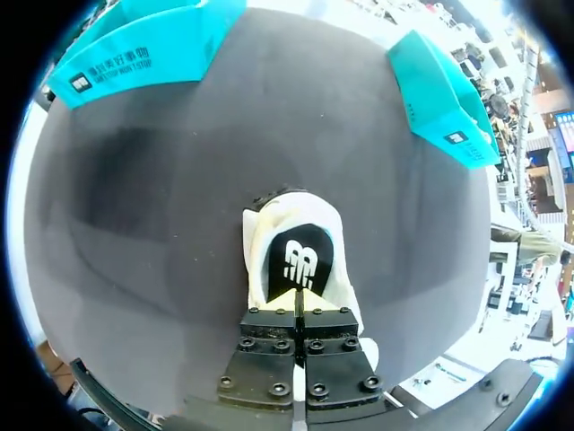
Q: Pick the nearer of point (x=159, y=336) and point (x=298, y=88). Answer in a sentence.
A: Of point (x=159, y=336) and point (x=298, y=88), the one in front from the camera's view is point (x=159, y=336).
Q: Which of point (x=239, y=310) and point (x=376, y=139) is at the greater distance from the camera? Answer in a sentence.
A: Checking point (x=239, y=310) against point (x=376, y=139), the farther from the camera turns out to be point (x=376, y=139).
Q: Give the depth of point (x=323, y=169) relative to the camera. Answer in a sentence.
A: Looking through the camera, point (x=323, y=169) is about 257 mm away.
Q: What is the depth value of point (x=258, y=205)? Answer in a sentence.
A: Looking through the camera, point (x=258, y=205) is about 227 mm away.
